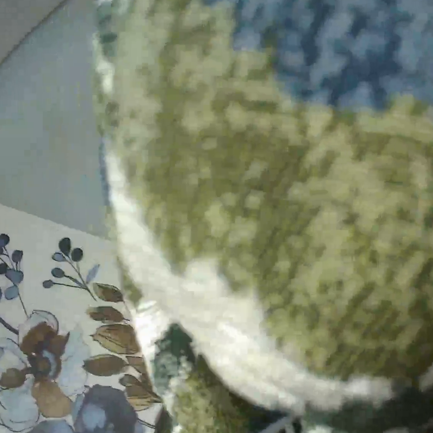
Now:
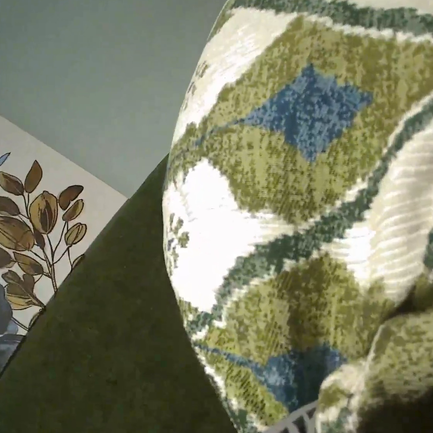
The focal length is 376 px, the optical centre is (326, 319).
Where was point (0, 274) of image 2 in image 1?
[117, 380]
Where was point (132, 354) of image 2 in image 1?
out of view
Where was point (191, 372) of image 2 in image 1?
out of view
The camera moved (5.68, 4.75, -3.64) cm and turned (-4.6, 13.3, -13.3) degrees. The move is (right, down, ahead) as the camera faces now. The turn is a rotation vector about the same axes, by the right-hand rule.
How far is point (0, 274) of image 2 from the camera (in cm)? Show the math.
Same point in image 1: (117, 380)
Lens distortion: too large to triangulate
Depth by eye ≈ 82.1 cm
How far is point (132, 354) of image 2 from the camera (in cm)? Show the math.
Same point in image 1: out of view, so can't triangulate
Depth by eye ≈ 55.6 cm
